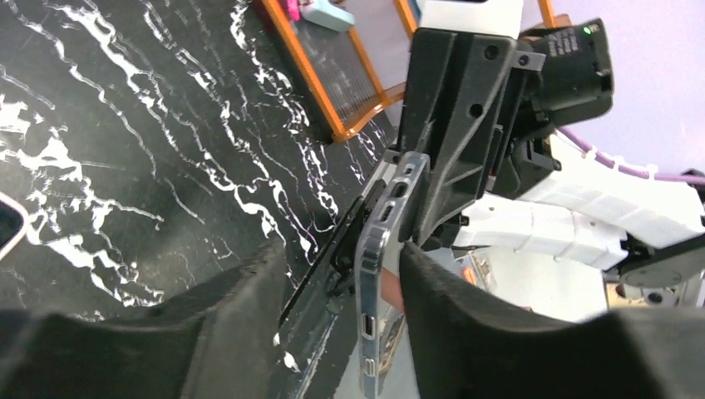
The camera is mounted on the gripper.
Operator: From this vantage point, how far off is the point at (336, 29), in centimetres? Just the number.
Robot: 54.9
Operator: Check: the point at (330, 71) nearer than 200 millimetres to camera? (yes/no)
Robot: no
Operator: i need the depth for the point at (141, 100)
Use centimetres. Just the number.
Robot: 31.0
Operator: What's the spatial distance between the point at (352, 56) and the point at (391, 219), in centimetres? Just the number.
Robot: 49.8
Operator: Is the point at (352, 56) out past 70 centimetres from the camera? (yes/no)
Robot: no
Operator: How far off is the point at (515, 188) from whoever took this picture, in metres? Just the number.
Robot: 0.335
